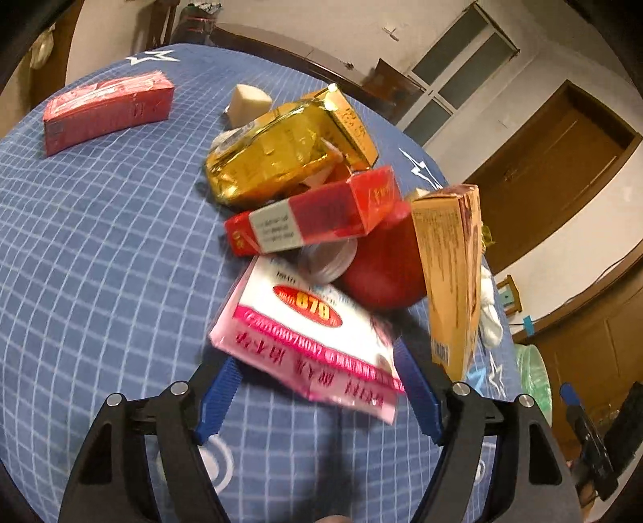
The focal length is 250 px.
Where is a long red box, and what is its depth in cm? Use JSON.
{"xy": [336, 211], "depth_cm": 9.5}
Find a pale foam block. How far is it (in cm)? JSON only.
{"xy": [248, 102], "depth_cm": 18.4}
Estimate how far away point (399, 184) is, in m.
0.33
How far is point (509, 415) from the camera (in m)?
0.06
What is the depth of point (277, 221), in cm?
11.2
